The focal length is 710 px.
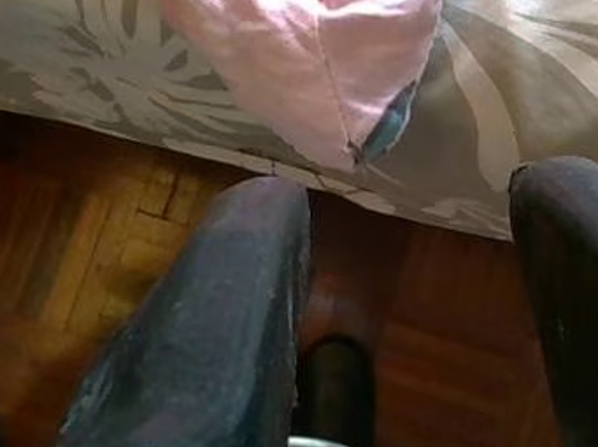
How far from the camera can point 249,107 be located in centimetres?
27.9

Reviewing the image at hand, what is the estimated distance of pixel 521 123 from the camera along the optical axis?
0.902 ft

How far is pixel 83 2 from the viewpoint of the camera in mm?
291

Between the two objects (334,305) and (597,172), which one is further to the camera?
(334,305)

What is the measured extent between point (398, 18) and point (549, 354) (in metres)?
0.169

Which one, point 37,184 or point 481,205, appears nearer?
point 481,205

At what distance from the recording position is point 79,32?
31.4 centimetres

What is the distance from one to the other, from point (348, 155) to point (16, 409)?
544mm

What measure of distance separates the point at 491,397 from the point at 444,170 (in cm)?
41.0

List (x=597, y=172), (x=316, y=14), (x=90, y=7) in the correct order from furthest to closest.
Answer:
1. (x=90, y=7)
2. (x=316, y=14)
3. (x=597, y=172)

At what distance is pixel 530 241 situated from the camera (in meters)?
0.094

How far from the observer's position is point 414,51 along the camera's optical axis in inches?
9.69

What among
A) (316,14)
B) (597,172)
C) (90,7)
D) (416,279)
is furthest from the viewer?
(416,279)

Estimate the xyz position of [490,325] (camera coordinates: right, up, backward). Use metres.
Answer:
(0.181, -0.097, -0.661)

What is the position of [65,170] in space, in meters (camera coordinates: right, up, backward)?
(-0.221, 0.052, -0.703)

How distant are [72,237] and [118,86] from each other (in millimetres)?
367

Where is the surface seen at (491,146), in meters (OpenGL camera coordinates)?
(0.082, 0.033, -0.291)

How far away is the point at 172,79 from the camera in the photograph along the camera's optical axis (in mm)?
332

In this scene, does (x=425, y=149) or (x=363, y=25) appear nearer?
(x=363, y=25)

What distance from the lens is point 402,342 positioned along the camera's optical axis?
2.206 ft

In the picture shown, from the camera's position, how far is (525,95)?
0.873 ft

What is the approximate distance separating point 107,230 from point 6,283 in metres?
0.106

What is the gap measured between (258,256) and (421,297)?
612mm
